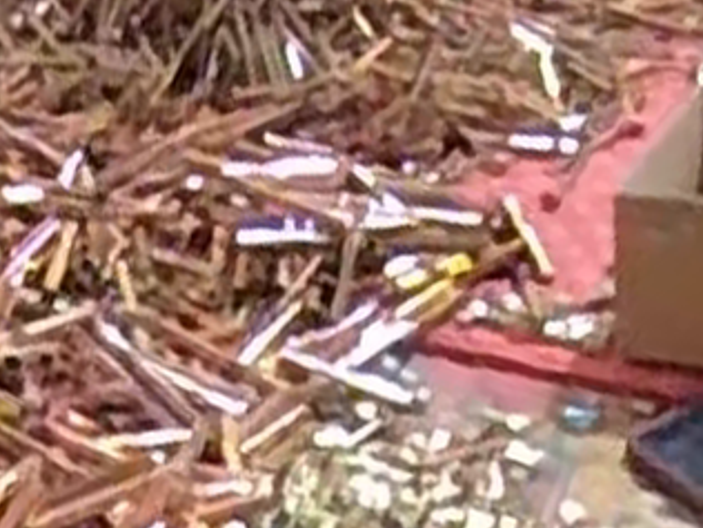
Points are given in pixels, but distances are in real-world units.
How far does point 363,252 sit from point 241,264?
2.21 inches

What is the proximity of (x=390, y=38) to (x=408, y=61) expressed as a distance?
0.061 feet

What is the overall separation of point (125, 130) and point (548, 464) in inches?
13.30

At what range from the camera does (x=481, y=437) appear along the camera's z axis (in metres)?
0.70

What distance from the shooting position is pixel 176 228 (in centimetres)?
83.1

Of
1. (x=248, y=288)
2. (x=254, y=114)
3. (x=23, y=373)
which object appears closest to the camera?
(x=23, y=373)

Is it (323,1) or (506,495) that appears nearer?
(506,495)

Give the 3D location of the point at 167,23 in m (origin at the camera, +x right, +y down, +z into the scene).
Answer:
(-0.104, -0.136, 0.982)

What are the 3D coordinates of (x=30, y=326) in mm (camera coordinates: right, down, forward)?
(-126, 24, 680)

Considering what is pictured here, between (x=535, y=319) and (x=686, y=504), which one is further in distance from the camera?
(x=535, y=319)

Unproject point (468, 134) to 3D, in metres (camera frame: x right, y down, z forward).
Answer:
(0.062, -0.069, 0.940)

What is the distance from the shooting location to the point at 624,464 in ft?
2.27

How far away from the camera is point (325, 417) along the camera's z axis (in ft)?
2.36

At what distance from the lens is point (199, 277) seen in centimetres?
77.8

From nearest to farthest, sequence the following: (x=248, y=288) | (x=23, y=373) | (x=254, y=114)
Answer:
(x=23, y=373)
(x=248, y=288)
(x=254, y=114)

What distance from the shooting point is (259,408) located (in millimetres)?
711

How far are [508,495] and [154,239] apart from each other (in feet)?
0.78

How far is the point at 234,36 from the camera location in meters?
0.95

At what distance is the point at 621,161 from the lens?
949 mm

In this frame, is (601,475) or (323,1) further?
(323,1)

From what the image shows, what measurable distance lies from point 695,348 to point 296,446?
0.559ft

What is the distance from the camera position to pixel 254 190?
0.83 meters

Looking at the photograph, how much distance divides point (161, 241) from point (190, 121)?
4.75 inches
